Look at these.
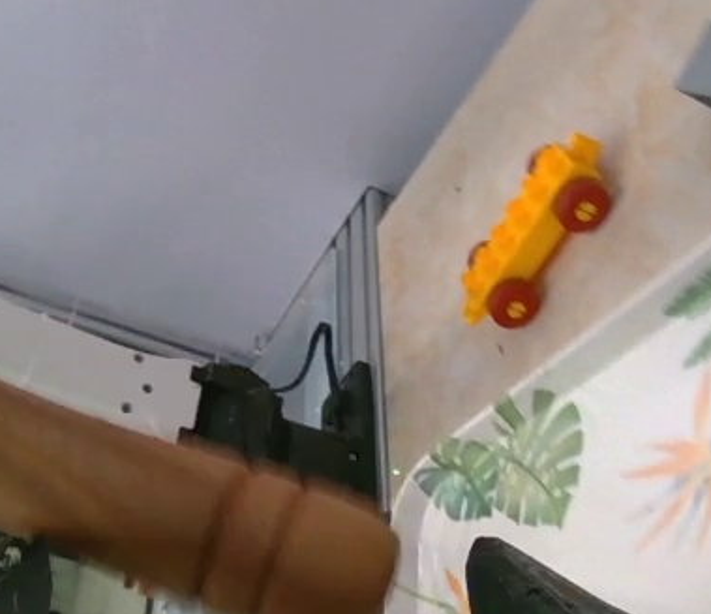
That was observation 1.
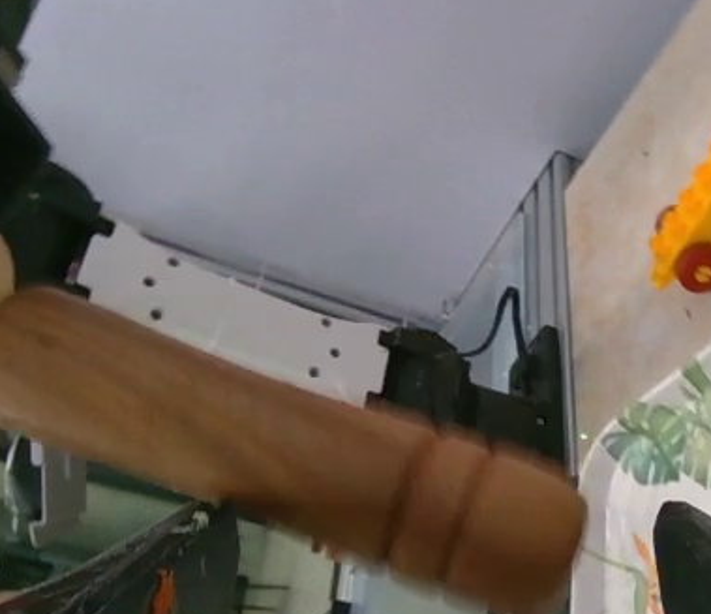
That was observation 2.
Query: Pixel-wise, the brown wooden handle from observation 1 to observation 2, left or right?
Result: Right.
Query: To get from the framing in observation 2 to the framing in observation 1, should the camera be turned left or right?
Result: Right.
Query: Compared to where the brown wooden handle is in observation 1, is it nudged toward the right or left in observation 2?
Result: Right.
